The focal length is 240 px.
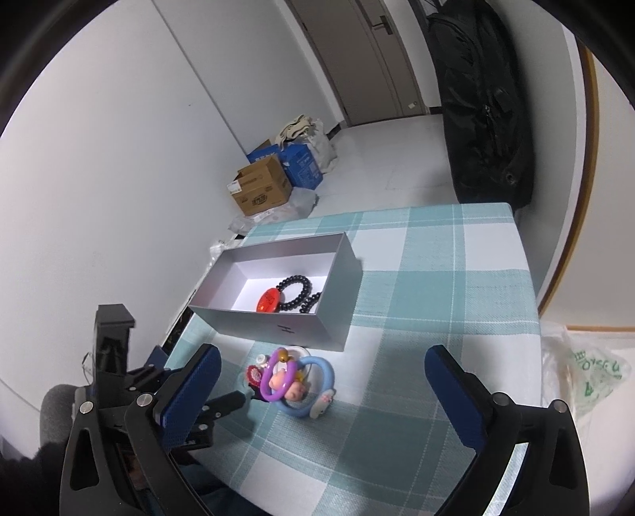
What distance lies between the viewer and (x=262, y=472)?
0.158m

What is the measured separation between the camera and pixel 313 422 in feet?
0.595

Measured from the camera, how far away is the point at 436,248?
256mm

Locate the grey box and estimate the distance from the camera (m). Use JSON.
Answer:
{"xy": [278, 318], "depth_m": 0.200}

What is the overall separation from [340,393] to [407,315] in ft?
0.308

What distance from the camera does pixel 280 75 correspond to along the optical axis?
1447 millimetres

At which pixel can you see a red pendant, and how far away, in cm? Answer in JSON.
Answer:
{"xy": [269, 300], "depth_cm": 29.0}

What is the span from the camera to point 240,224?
123.9 centimetres

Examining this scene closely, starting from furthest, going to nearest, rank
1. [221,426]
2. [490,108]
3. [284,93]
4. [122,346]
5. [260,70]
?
[284,93] → [260,70] → [490,108] → [221,426] → [122,346]

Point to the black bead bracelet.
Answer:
[299, 293]

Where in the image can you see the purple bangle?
(278,377)

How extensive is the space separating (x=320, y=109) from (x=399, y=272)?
2329 mm

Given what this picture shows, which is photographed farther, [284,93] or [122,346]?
[284,93]

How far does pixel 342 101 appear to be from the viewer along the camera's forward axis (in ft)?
6.756

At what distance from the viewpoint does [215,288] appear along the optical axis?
0.303m

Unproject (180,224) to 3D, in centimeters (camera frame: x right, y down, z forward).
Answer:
(-68.9, -24.7, 101.4)

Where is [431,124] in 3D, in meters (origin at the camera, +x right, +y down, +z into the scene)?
(0.901, -1.262, 1.624)

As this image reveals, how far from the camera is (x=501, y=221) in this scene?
0.777 ft

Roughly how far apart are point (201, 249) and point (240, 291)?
3.081ft

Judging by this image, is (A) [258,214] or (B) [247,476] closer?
(B) [247,476]

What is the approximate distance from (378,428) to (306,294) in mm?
167
